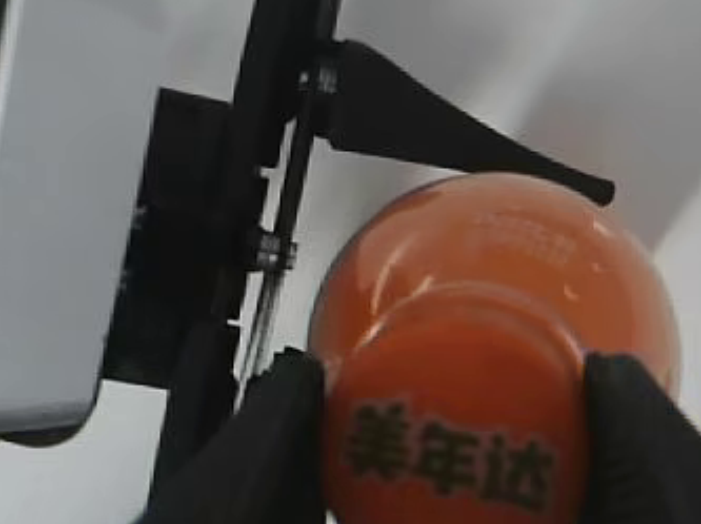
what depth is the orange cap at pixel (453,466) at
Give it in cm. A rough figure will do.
11 cm

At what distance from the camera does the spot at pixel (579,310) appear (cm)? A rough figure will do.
14 cm

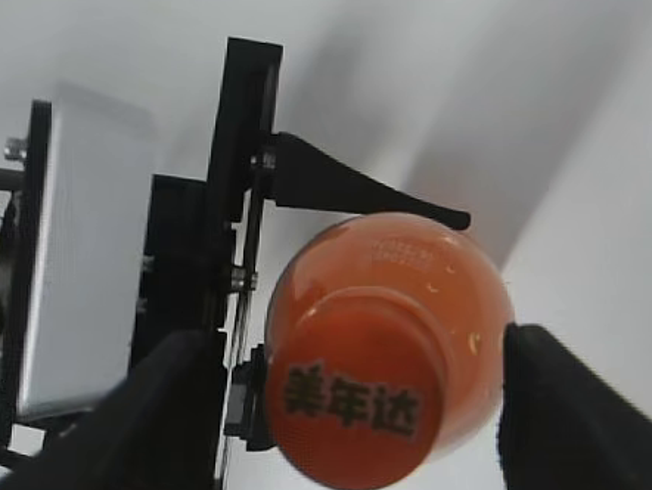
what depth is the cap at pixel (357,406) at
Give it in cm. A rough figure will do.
12 cm

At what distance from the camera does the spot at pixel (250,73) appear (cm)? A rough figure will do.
25 cm

